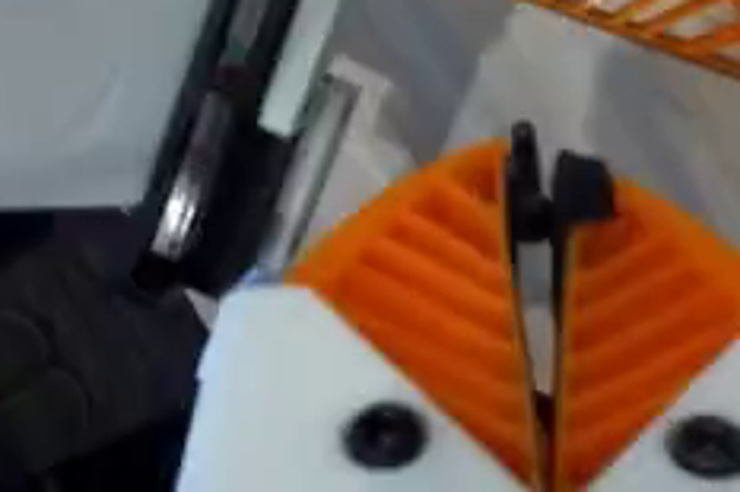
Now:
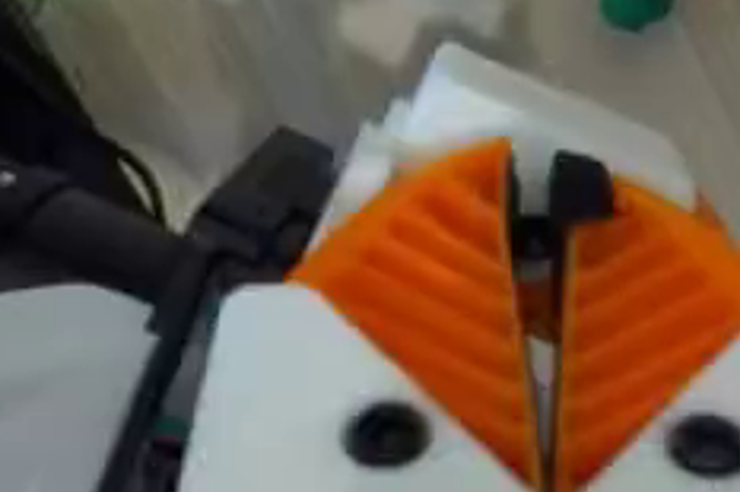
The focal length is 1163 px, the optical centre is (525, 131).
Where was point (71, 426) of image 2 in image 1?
[164, 28]
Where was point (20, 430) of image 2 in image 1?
[125, 15]
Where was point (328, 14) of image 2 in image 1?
out of view
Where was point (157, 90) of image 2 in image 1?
out of view
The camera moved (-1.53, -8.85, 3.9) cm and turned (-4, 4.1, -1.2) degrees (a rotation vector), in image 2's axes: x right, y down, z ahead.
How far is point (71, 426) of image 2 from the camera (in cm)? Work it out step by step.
In image 1: (164, 28)
Lens distortion: small
Corrected for the turn = (164, 28) rotated by (4, -4.1, 1.2) degrees = (70, -67)
Shift in y = -67 − 426 = -493 px
Pixels from centre = -67 − 131 = -198 px
Depth = (focal length × move down − pixels from centre × move ahead) ÷ shift = (1163 × (-8.85) − (-198) × 3.9) ÷ (-493) = (-10292.55 − (-772.2)) ÷ (-493) = -9520.35 ÷ (-493) = 19.3 cm
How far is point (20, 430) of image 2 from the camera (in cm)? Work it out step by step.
In image 1: (125, 15)
Lens distortion: small
Corrected for the turn = (125, 15) rotated by (4, -4.1, 1.2) degrees = (28, -82)
Shift in y = -82 − 430 = -512 px
Pixels from centre = -82 − 131 = -213 px
Depth = (focal length × move down − pixels from centre × move ahead) ÷ shift = (1163 × (-8.85) − (-213) × 3.9) ÷ (-512) = (-10292.55 − (-830.7)) ÷ (-512) = -9461.85 ÷ (-512) = 18.5 cm
